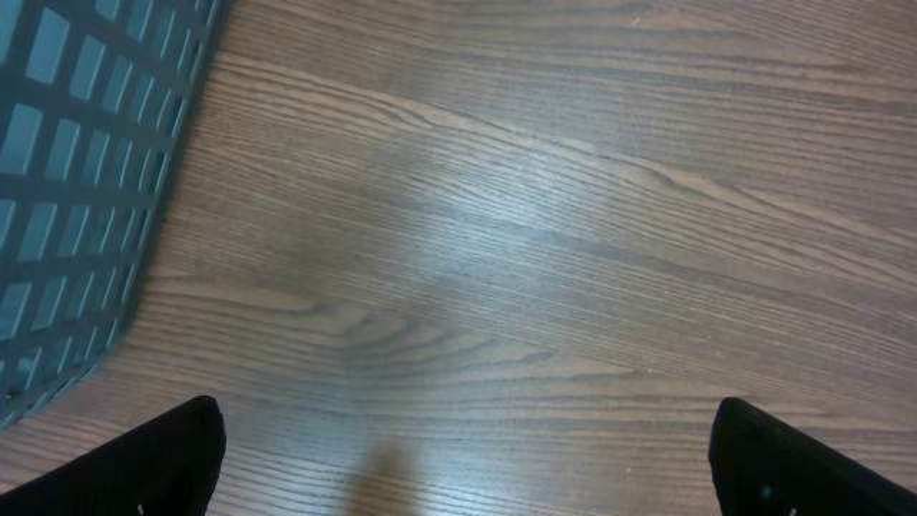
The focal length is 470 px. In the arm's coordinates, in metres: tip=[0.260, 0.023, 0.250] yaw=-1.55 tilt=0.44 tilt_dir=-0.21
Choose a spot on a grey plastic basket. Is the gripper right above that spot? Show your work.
Grey plastic basket: at (106, 59)
Going straight down, the gripper lands at: (422, 295)
Error right in the image ≈ -0.142 m
Error up in the image ≈ 0.117 m
Image right, in the arm's axes = (cos(yaw), sin(yaw)) = (cos(-1.55), sin(-1.55)) = (0.021, -1.000)
Image up, in the arm's axes = (-sin(yaw), cos(yaw)) = (1.000, 0.021)
Move = error right × image right + error up × image up = -0.142 × (0.021, -1.000) + 0.117 × (1.000, 0.021) = (0.114, 0.144) m
New position = tip + move = (0.260, 0.023) + (0.114, 0.144) = (0.374, 0.167) m
Distance to move = √(0.114² + 0.144²) = 0.184 m
Lined up (within 0.02 m)? 0.184 ≥ 0.02, so no
